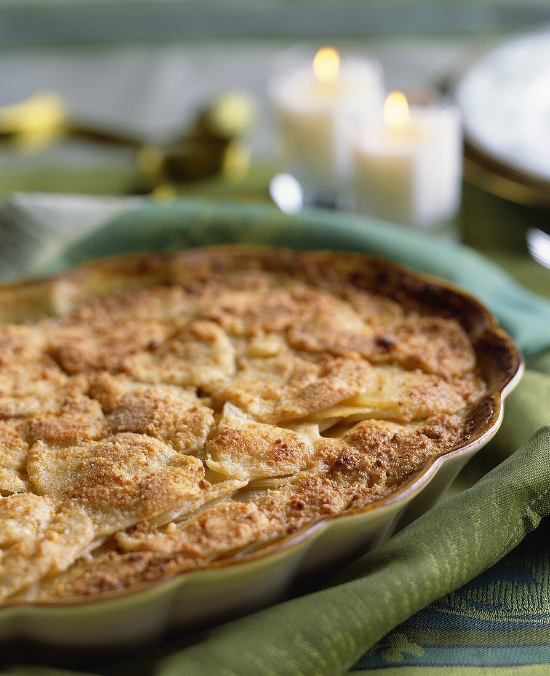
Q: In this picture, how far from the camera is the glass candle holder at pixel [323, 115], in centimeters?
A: 58.1
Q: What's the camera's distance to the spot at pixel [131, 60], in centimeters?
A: 78.2
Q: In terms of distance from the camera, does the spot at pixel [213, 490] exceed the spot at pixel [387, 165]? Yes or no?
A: No
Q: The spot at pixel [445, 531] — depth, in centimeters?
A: 39.0
